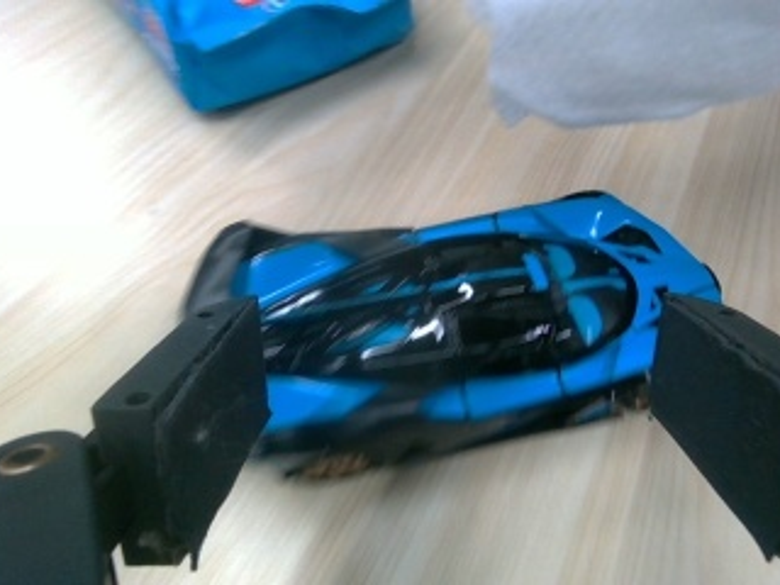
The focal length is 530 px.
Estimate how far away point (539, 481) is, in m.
0.141
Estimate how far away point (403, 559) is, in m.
0.130
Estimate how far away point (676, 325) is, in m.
0.084
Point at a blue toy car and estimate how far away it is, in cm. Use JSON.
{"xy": [459, 335], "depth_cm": 13.1}
